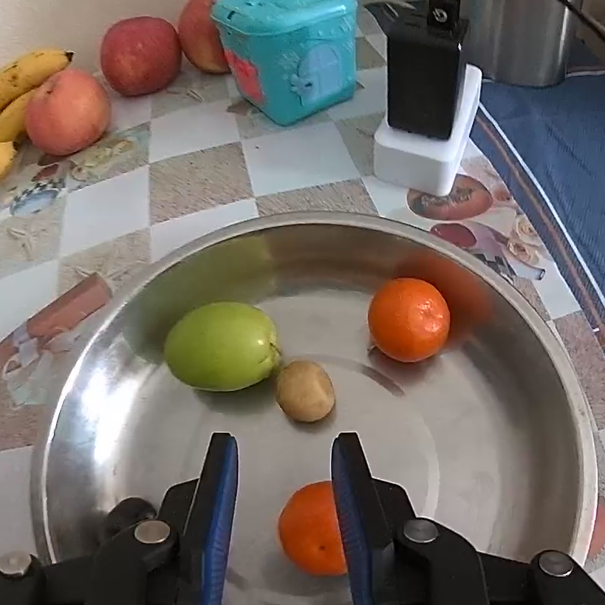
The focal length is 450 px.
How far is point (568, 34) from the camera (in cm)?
25.2
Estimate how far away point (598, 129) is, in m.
0.258
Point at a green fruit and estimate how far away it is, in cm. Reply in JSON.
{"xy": [222, 347], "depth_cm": 18.7}
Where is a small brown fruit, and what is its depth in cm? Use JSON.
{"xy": [304, 394], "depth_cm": 18.6}
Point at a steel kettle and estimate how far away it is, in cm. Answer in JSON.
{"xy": [522, 21], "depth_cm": 25.1}
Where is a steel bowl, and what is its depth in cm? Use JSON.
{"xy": [485, 431], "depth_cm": 18.2}
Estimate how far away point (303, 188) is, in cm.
26.4
